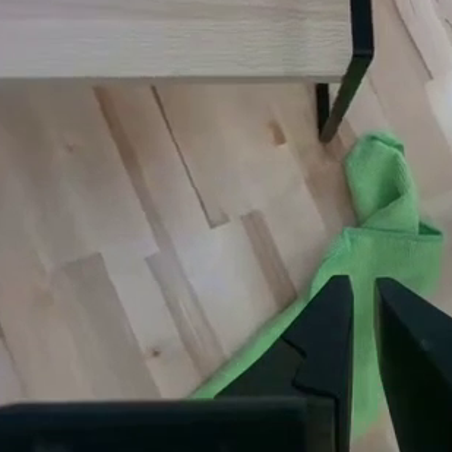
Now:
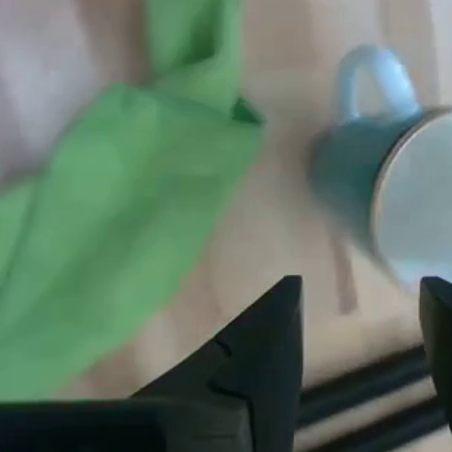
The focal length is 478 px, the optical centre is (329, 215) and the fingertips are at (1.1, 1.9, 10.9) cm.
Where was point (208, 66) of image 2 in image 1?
[397, 204]
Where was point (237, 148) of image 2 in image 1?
[428, 254]
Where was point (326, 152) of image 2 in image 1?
out of view
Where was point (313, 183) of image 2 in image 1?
out of view
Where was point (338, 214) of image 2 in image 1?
out of view
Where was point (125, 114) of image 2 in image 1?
[351, 248]
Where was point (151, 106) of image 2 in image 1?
[364, 237]
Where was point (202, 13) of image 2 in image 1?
[386, 172]
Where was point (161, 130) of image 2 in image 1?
[375, 253]
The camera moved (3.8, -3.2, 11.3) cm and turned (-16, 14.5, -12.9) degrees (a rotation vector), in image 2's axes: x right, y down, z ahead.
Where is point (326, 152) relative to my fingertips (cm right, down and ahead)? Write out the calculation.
Match in image 1: out of view, so can't triangulate
Estimated depth ≈ 28.9 cm
Right of the camera = (x - centre x) · depth / focal length = (326 - 329) · 28.9 / 478 = -0.2 cm
Down from the camera = (y - centre y) · depth / focal length = (152 - 215) · 28.9 / 478 = -3.8 cm
From the fingertips = (right, down, depth) - fingertips = (-0.2, -3.8, 28.9) - (1.1, 1.9, 10.9) = (-1.3, -5.7, 18.0) cm
Between the fingers? no
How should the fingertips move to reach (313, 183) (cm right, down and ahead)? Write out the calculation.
Match in image 1: out of view, so can't triangulate
Estimated depth ≈ 31.4 cm
Right of the camera = (x - centre x) · depth / focal length = (313 - 329) · 31.4 / 478 = -1.1 cm
Down from the camera = (y - centre y) · depth / focal length = (183 - 215) · 31.4 / 478 = -2.1 cm
From the fingertips = (right, down, depth) - fingertips = (-1.1, -2.1, 31.4) - (1.1, 1.9, 10.9) = (-2.2, -4.0, 20.5) cm
Between the fingers? no
